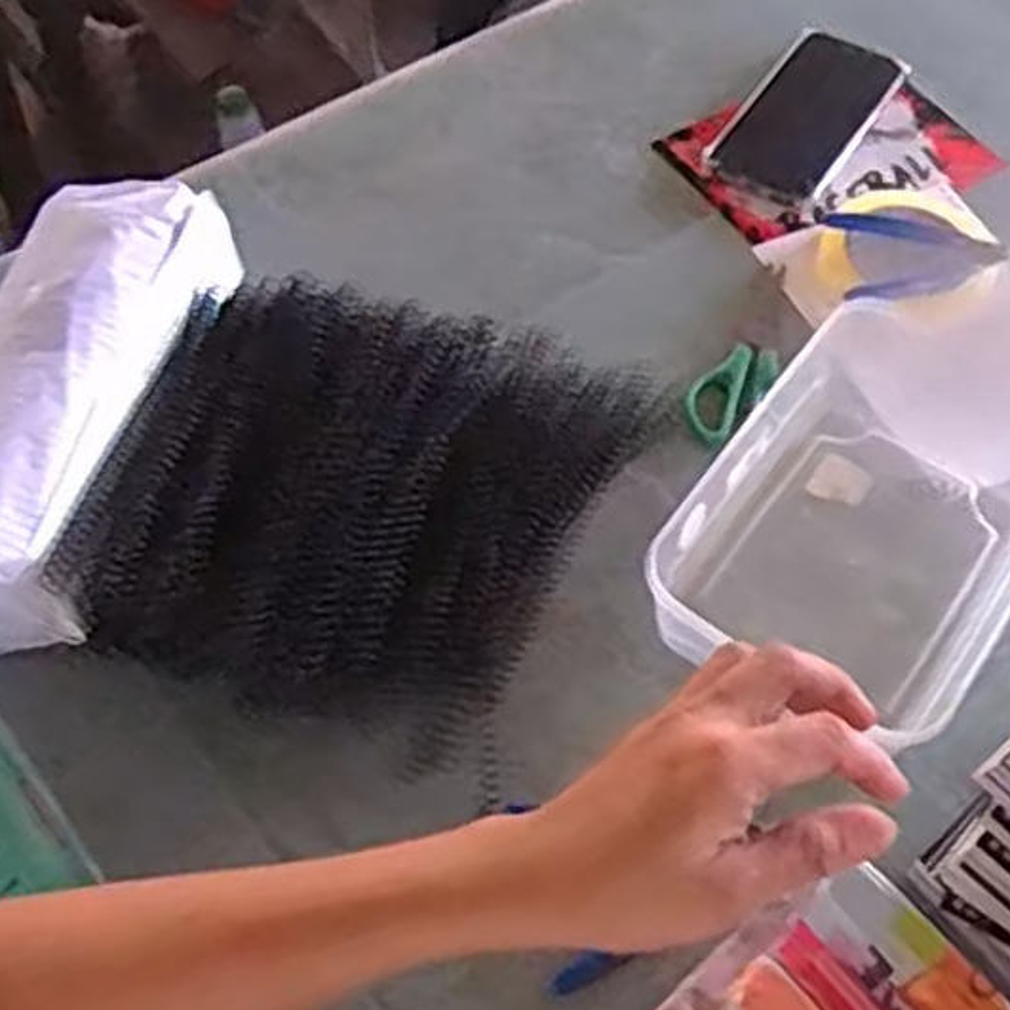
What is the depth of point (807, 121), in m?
0.845
